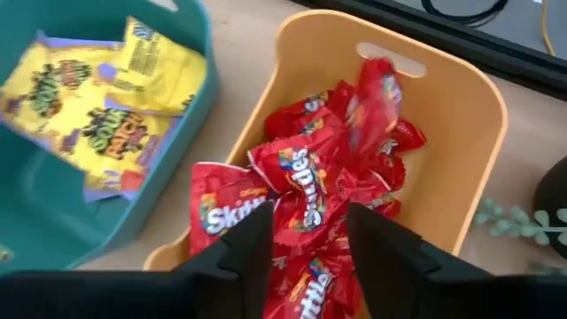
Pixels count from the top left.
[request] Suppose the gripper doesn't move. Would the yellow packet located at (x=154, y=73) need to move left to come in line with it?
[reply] no
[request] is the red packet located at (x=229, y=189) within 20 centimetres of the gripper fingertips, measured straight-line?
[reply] yes
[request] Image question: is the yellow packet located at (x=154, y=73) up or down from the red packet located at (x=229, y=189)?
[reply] up
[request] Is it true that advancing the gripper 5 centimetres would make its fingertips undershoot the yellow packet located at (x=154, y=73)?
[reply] yes
